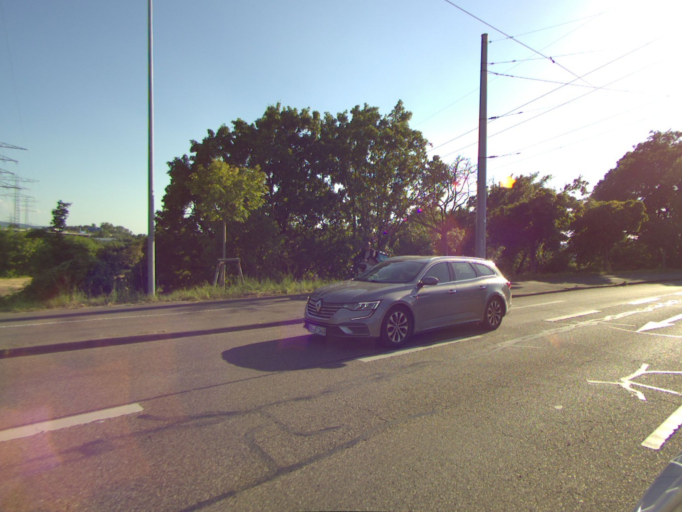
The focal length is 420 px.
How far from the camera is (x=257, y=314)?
30.2 ft

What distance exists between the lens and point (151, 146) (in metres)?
10.4

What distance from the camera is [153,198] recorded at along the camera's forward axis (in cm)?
1044

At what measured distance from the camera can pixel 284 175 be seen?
66.3ft

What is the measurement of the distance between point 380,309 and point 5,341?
219 inches

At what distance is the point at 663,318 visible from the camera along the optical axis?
9.94m

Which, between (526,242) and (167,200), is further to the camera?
(526,242)

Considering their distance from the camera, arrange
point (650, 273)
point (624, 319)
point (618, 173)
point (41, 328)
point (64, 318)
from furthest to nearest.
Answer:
point (618, 173) → point (650, 273) → point (624, 319) → point (64, 318) → point (41, 328)

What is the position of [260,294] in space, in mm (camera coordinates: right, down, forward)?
(-2276, 1043, 12029)

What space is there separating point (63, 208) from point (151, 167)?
186 inches

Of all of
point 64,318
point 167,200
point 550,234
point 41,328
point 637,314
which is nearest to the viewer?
point 41,328

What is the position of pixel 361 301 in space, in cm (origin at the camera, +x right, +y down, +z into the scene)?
(33, 69, 676)

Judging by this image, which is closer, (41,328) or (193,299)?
(41,328)

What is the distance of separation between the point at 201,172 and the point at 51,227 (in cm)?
505

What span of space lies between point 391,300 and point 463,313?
1906 millimetres

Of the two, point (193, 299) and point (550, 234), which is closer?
point (193, 299)

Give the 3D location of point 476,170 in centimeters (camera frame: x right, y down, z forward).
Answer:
(546, -332, 1696)

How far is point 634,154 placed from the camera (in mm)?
53458

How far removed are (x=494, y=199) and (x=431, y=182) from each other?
1626cm

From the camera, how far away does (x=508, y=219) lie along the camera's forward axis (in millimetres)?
24699

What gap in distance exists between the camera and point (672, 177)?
44.3 m

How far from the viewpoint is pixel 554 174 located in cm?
4908

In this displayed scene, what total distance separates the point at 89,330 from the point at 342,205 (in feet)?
56.7
